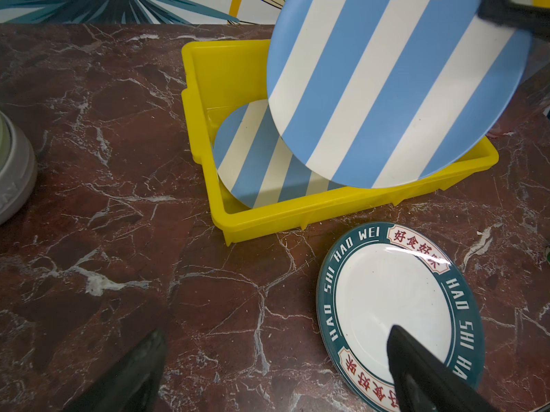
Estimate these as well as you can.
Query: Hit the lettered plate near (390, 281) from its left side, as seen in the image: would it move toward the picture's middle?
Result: No
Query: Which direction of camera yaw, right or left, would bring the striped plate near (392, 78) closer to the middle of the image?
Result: Right
